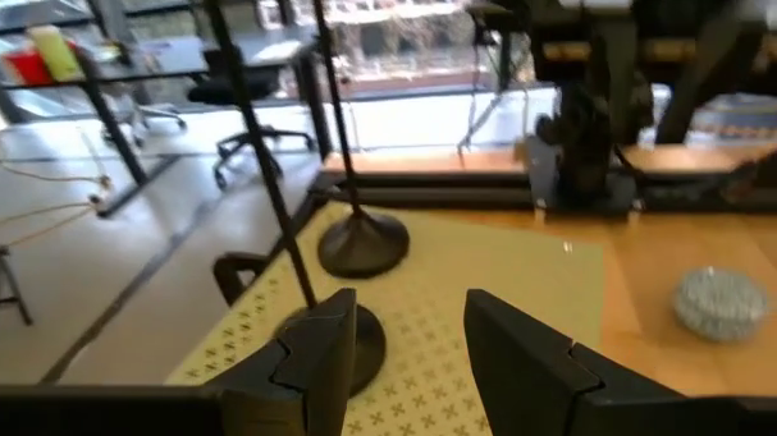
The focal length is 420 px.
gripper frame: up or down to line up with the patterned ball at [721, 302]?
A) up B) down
B

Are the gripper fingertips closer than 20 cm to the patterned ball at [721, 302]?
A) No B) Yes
A

